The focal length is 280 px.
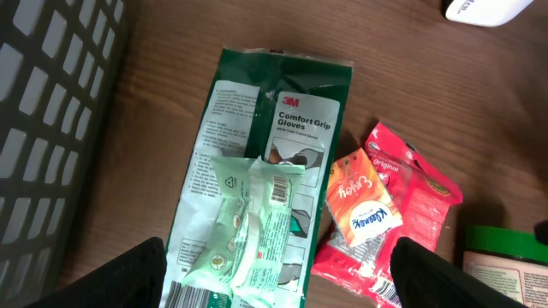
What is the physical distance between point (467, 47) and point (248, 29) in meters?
0.277

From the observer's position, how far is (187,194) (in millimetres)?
259

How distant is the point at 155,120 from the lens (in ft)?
0.916

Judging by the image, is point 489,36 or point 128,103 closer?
point 128,103

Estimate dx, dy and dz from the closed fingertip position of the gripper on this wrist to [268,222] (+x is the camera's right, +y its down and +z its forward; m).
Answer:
(-0.005, 0.023, 0.134)

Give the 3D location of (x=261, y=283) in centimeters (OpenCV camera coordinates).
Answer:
(-1.2, 10.7, 23.0)

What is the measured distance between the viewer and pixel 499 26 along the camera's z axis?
365 millimetres

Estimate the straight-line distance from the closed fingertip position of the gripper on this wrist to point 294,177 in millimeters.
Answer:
158

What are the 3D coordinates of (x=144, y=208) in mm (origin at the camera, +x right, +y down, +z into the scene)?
(-125, 51, 262)

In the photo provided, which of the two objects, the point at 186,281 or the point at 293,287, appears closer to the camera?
the point at 186,281

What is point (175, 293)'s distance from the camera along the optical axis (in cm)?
24.0

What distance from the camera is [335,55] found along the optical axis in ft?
1.054

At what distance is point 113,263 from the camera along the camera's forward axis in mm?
73

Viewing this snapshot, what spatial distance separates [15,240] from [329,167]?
238 mm

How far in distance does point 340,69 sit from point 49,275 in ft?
1.038

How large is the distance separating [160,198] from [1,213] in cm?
11.8

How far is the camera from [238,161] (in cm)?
23.7

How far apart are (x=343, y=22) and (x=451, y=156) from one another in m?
0.201

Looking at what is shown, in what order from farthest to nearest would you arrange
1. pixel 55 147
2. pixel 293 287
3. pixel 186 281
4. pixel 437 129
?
pixel 437 129
pixel 293 287
pixel 186 281
pixel 55 147

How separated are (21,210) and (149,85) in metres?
0.157

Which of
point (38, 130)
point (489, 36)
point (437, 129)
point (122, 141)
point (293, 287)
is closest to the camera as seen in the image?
point (38, 130)

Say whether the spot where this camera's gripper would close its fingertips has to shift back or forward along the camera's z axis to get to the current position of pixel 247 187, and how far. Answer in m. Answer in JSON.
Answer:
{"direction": "forward", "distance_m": 0.131}

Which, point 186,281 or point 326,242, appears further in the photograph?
point 326,242

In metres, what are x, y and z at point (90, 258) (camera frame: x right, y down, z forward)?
(-0.168, 0.094, 0.249)

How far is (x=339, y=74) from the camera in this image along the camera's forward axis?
0.277 meters

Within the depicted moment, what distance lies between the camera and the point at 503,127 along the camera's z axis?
335 mm

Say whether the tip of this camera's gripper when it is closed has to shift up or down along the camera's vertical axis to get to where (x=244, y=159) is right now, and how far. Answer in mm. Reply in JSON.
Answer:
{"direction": "up", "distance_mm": 29}
